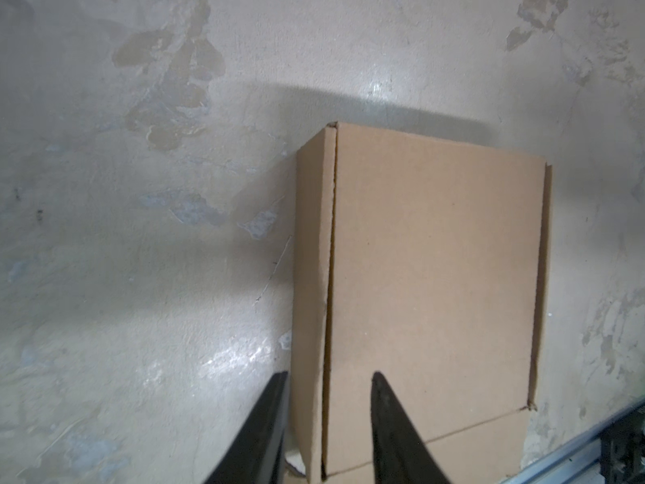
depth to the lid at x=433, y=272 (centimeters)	14
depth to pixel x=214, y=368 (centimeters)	16
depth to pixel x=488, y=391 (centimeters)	17
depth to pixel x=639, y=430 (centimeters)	34
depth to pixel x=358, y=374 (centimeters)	13
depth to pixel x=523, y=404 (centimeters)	18
